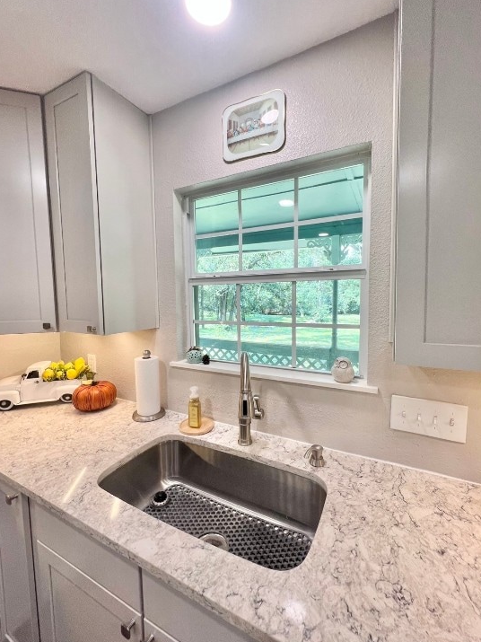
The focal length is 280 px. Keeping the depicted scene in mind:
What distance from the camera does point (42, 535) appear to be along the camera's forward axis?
0.88 m

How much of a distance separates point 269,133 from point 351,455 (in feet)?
4.23

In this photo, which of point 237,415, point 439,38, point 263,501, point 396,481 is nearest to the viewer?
point 439,38

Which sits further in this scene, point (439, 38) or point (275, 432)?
point (275, 432)

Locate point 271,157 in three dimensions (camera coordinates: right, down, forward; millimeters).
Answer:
(127, -661, 1105)

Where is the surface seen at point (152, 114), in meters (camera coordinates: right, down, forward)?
(-0.43, -1.02, 1.36)

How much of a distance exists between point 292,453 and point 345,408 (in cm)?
27

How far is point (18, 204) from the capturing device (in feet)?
4.19

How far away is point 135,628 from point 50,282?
1.32m

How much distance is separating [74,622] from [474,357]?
129cm

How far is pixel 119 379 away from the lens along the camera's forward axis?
1.58 meters

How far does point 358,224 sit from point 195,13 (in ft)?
2.86

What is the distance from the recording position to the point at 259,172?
117 centimetres

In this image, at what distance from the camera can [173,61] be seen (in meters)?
1.06

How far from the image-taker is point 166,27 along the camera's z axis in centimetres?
92

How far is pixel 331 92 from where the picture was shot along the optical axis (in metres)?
0.97

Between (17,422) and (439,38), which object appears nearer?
(439,38)

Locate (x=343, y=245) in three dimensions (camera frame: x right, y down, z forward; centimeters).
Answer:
(43, -31, 112)

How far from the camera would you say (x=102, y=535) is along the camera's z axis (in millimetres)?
699

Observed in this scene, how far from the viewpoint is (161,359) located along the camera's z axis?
1439 millimetres

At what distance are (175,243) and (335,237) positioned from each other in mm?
749

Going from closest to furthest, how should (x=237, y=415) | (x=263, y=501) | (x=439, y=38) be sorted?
(x=439, y=38)
(x=263, y=501)
(x=237, y=415)

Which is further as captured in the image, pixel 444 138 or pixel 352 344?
pixel 352 344
